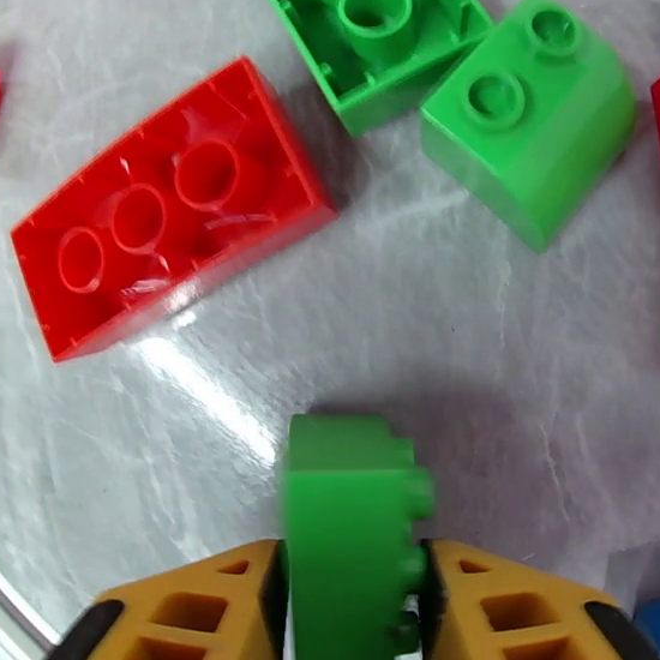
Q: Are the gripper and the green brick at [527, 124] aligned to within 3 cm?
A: No.
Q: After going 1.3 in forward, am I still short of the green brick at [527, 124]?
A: No.
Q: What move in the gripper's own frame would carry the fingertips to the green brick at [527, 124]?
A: Right 2.4 cm, then up 7.8 cm, then forward 1.5 cm.
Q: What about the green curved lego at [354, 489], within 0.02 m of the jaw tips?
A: No.
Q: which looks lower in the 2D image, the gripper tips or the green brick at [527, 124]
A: The gripper tips.
